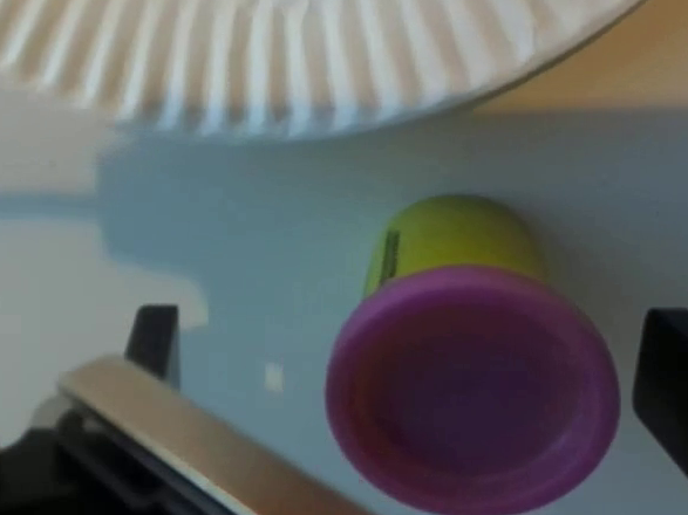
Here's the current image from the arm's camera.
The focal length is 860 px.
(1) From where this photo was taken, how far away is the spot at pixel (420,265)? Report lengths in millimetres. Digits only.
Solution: 163
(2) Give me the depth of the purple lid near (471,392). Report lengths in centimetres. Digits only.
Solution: 16.2
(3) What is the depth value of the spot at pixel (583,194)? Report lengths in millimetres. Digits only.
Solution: 196
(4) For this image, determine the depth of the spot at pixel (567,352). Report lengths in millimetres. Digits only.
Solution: 153
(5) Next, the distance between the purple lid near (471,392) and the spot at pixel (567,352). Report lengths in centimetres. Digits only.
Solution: 1.9
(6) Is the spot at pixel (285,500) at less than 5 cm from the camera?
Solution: Nope
